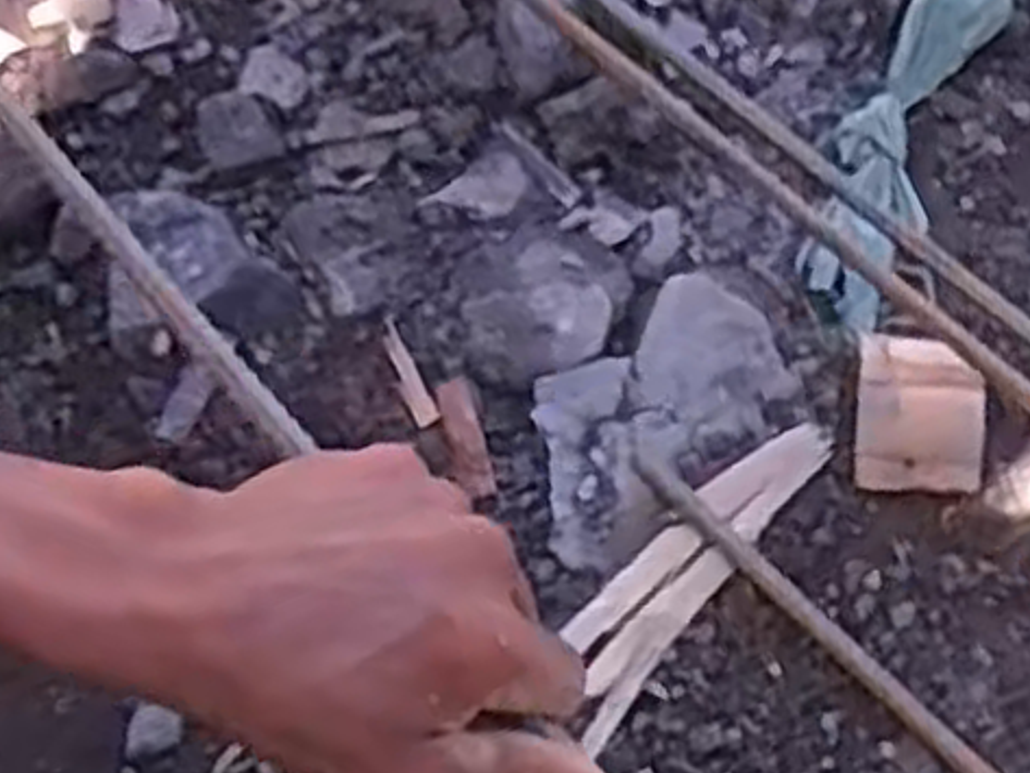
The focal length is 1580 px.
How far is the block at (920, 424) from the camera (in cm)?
70.2
